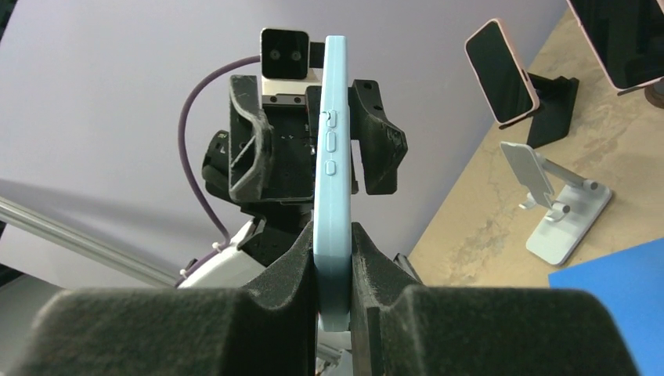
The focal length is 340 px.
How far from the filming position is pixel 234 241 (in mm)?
425

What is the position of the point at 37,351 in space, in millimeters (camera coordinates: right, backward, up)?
(-28, -31, -15)

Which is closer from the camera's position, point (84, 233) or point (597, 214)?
point (597, 214)

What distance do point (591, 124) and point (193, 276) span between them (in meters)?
0.594

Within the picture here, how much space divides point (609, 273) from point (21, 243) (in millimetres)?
1229

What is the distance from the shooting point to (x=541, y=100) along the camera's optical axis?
579 millimetres

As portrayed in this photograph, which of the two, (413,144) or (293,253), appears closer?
(293,253)

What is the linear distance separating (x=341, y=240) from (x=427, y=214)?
710mm

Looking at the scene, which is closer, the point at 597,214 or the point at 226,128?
the point at 597,214

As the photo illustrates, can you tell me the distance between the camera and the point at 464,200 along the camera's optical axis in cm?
66.8

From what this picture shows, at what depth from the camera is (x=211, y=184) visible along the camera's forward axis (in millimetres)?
351

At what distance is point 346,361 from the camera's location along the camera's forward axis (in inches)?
30.81

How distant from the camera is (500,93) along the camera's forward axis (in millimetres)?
525

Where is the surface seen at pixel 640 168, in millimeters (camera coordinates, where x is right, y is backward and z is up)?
(336, -373, 29)

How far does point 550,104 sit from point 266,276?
0.617 metres

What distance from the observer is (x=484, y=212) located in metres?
0.594

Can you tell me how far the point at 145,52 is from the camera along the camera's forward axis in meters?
0.650

